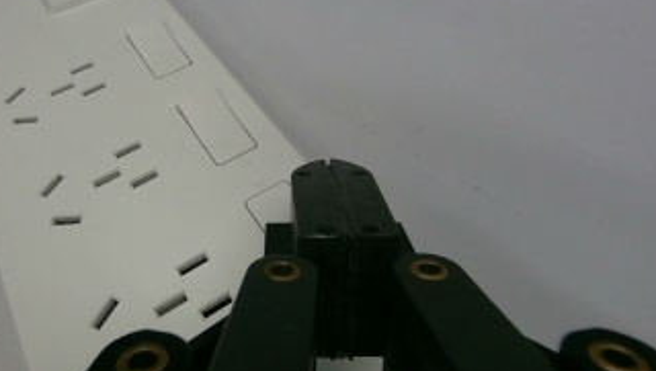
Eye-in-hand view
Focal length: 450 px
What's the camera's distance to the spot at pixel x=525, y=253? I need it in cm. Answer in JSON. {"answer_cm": 14.3}
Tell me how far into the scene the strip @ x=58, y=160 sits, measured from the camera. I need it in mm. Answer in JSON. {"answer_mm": 125}
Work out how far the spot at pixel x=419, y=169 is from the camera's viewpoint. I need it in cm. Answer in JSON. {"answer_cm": 15.8}
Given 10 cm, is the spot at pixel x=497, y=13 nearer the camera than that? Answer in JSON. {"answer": false}
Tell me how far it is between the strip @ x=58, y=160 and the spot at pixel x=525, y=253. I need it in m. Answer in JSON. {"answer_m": 0.144}
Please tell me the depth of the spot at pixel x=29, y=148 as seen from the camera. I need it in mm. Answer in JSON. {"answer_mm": 127}
